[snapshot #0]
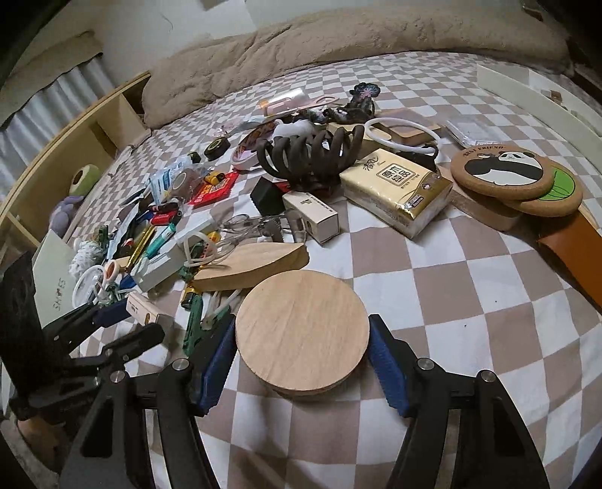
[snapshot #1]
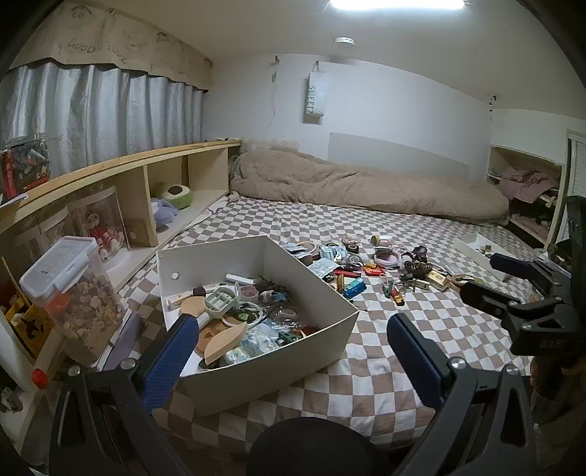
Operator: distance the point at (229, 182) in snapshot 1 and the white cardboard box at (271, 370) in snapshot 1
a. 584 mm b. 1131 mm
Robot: b
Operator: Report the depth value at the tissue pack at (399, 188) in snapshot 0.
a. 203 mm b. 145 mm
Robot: b
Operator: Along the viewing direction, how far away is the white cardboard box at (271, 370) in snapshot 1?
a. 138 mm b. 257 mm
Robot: b
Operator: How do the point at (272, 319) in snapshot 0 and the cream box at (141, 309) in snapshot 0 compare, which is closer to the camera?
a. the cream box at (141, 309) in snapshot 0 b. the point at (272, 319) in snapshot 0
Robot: b
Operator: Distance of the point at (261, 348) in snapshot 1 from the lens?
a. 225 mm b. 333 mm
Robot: b
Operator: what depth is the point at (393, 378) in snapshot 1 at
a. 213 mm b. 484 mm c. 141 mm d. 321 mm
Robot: d
